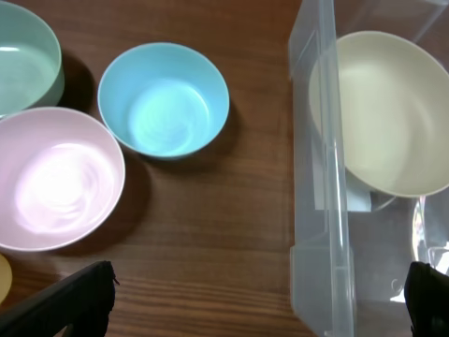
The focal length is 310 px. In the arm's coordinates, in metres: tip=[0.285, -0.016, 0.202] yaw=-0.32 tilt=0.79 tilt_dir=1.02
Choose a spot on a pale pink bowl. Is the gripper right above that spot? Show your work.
Pale pink bowl: pixel (43, 169)
Where the gripper would land: (208, 269)
Error right in the image ≈ -0.159 m
Error up in the image ≈ 0.086 m
Image right, in the arm's axes = (cos(yaw), sin(yaw)) = (cos(-0.32), sin(-0.32)) = (0.949, -0.315)
Image up, in the arm's axes = (-sin(yaw), cos(yaw)) = (0.315, 0.949)
Move = error right · image right + error up · image up = -0.159 · (0.949, -0.315) + 0.086 · (0.315, 0.949) = (-0.124, 0.132) m
New position = tip + move = (0.285, -0.016) + (-0.124, 0.132) = (0.161, 0.116) m
Distance to move = √((-0.124)² + 0.132²) = 0.181 m
Lined up (within 0.02 m)? 0.181 ≥ 0.02, so no
